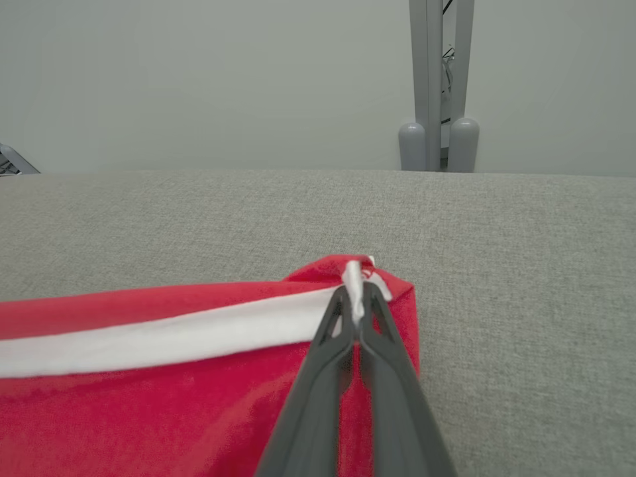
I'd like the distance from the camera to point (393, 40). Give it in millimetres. 376 mm
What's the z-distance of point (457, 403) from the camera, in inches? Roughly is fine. 5 in
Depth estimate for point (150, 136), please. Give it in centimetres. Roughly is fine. 65 cm
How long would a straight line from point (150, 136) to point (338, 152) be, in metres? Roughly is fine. 0.37 m
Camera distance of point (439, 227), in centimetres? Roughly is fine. 21 cm
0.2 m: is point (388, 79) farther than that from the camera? yes
